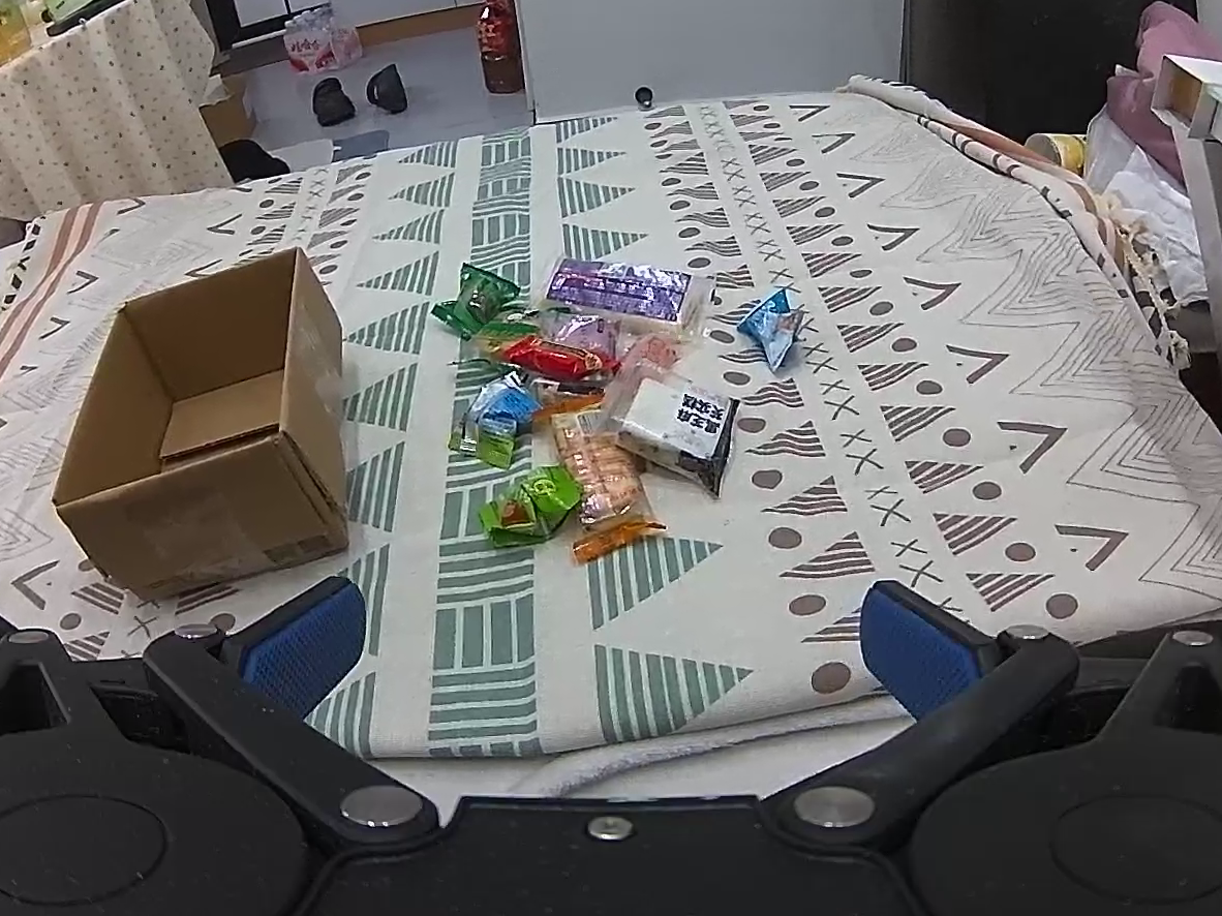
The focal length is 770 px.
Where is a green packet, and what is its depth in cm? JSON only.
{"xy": [530, 509], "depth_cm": 41.0}
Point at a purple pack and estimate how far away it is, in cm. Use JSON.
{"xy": [625, 292], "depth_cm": 55.2}
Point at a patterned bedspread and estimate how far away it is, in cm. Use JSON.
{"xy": [950, 359], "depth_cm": 48.5}
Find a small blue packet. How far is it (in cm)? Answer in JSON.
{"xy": [768, 327], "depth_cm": 50.7}
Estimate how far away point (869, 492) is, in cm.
41.6
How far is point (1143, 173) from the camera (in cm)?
56.1
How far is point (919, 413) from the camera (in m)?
0.45
